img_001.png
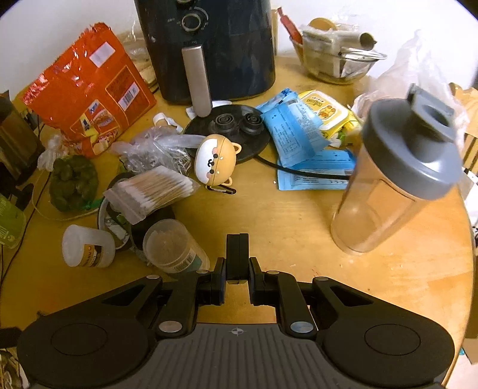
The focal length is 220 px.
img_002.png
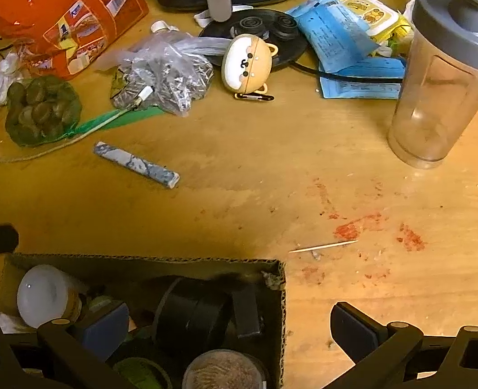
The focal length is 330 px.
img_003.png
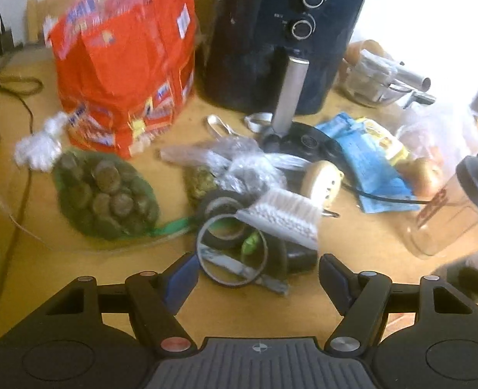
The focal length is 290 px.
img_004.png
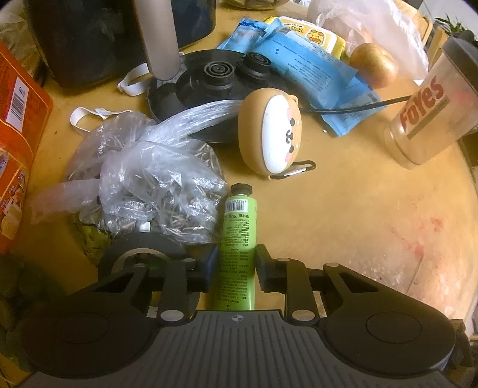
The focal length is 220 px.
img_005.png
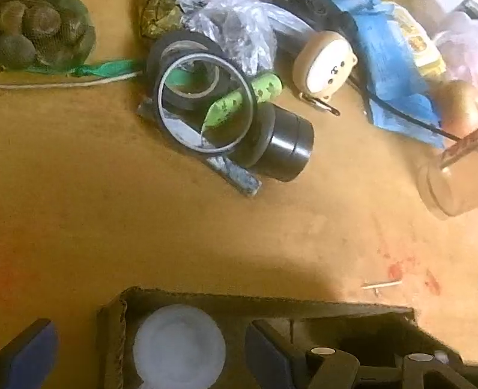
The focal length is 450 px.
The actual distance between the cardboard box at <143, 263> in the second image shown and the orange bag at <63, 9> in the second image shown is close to 364 millimetres.
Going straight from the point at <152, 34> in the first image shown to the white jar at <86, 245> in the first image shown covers 366 millimetres.
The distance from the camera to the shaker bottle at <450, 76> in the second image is 210 millimetres.
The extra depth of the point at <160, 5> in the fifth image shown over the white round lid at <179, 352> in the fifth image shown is 137 millimetres.
